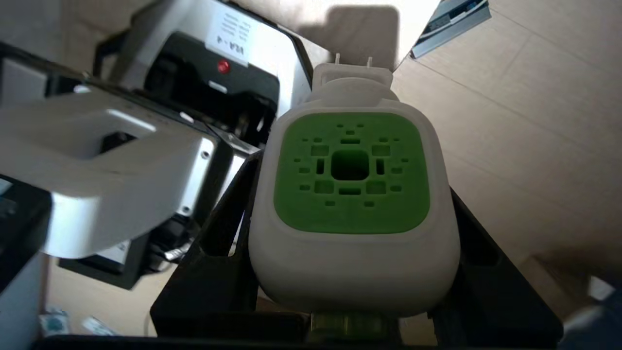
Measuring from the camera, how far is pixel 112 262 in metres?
0.458

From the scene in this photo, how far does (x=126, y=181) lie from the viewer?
0.275m

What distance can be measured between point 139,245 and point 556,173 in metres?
1.184

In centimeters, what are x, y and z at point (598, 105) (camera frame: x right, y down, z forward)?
(82.9, -20.5, 90.2)

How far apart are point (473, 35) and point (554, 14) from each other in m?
0.204

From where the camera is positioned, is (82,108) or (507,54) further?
(507,54)

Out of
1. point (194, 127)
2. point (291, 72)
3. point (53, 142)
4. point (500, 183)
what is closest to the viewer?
point (53, 142)

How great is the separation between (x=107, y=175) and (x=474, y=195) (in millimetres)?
1078

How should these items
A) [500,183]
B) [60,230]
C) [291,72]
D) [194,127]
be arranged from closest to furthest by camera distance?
[60,230] → [194,127] → [291,72] → [500,183]

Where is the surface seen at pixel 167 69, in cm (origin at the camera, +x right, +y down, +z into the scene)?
(-34.0, -25.0, 72.9)

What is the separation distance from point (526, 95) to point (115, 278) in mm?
1087

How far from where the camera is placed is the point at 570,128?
937 millimetres

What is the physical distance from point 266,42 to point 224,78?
0.124 metres

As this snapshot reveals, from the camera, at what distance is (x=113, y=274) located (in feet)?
1.524

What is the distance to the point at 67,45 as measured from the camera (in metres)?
0.916

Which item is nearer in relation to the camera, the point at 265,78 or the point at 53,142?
the point at 53,142

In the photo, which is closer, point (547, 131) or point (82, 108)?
point (82, 108)

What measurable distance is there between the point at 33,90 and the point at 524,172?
121.4cm

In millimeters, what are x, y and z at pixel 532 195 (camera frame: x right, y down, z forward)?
(739, 63, 1047)

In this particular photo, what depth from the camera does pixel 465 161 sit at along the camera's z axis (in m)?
1.007

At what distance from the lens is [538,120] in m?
0.932

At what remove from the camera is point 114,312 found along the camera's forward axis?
1.521 metres

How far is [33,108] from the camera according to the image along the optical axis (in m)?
0.318
